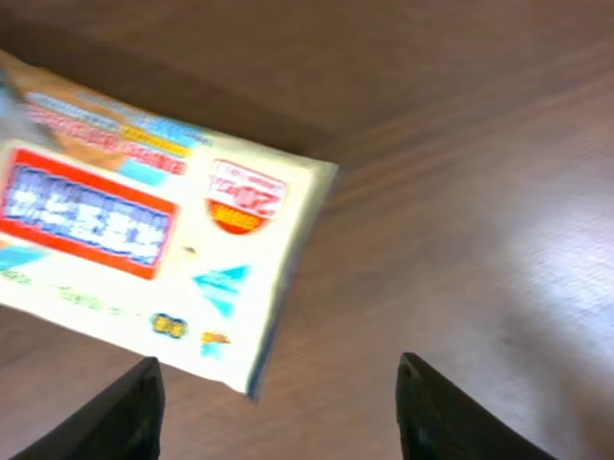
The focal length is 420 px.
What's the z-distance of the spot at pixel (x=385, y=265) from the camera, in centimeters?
24.7 centimeters
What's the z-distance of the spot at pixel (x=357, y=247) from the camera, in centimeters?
24.5 centimeters
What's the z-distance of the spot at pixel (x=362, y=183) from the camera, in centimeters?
24.2 centimeters
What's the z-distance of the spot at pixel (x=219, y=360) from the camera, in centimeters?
22.8 centimeters
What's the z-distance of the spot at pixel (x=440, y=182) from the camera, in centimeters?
24.6 centimeters
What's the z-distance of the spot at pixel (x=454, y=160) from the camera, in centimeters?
24.6 centimeters
